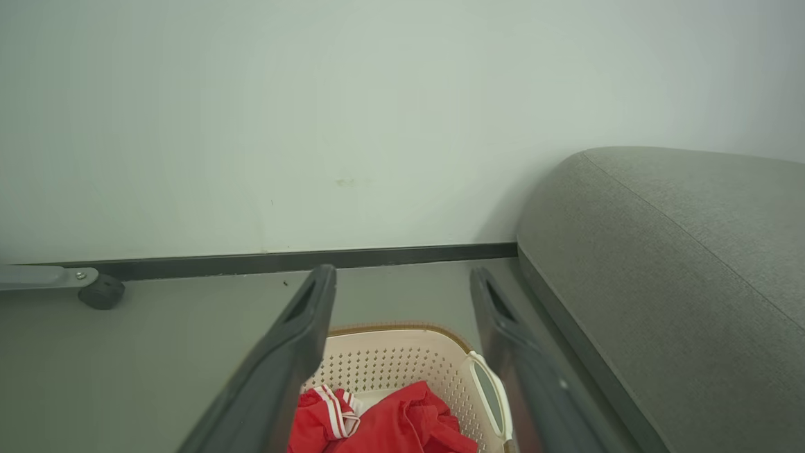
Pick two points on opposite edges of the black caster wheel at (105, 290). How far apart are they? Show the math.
Physical size ≈ 6.5 cm
Edge pixels: (88, 305), (118, 280)
Size in the image = √((118 − 88)² + (305 − 280)²) = 39 px
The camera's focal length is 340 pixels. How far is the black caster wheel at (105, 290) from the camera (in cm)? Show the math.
Depth = focal length × physical size / size in the image = 340 × 6.5 / 39 = 56.7 cm
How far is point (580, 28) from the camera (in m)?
0.497
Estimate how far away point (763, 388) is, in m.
0.333
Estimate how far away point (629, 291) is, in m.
0.472
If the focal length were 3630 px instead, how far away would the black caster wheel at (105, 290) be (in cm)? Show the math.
Depth = focal length × physical size / size in the image = 3630 × 6.5 / 39 = 605.0 cm
